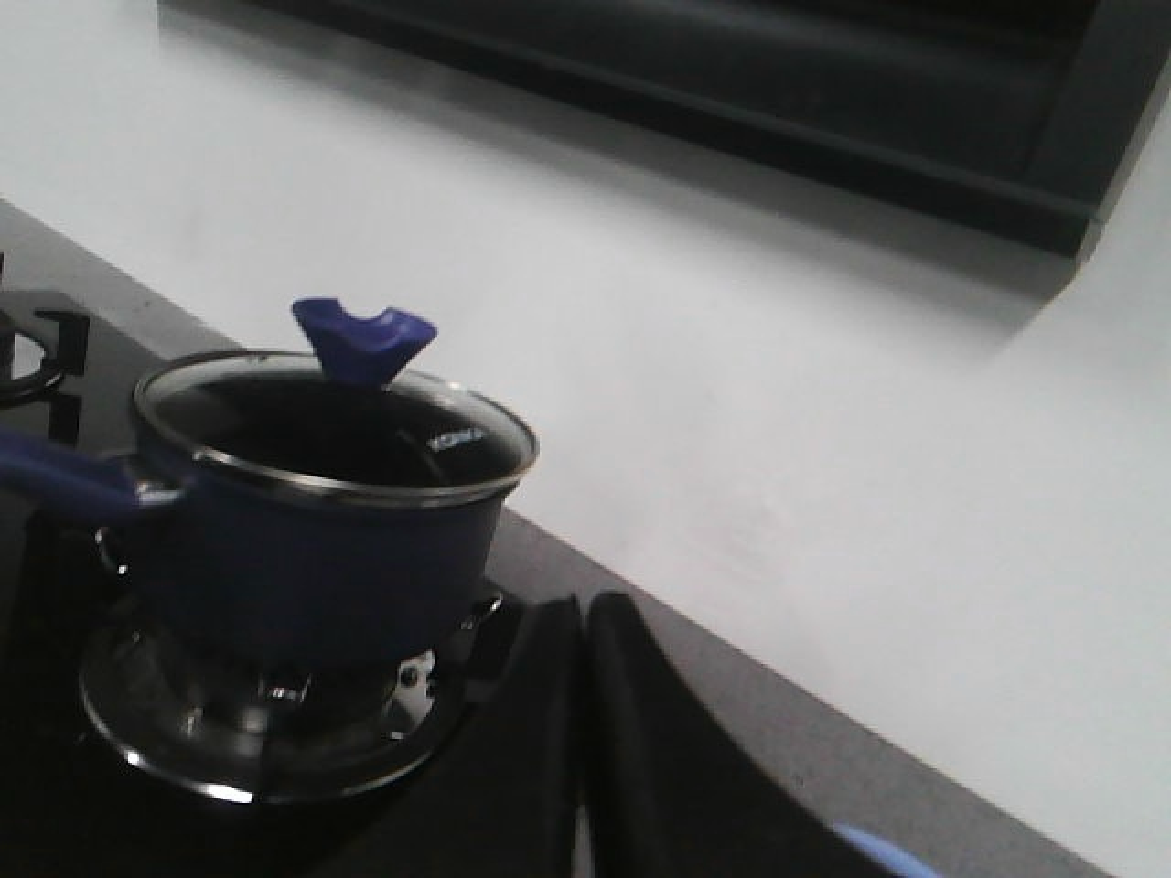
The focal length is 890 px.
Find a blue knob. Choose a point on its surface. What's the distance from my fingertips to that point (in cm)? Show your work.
Where the fingertips would meet: at (598, 663), depth ≈ 11.7 cm
Blue knob: at (363, 341), depth ≈ 38.5 cm
Forward = object depth − fingertip depth = 38.5 − 11.7 = 26.8 cm
Right of the fingertips ≈ -9.9 cm
Down from the fingertips ≈ -6.6 cm
Distance = √(forward² + right² + down²) = √(26.8² + (-9.9)² + (-6.6)²) = 29.3 cm
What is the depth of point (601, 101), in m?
0.537
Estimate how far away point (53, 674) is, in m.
0.411
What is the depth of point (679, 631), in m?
0.591
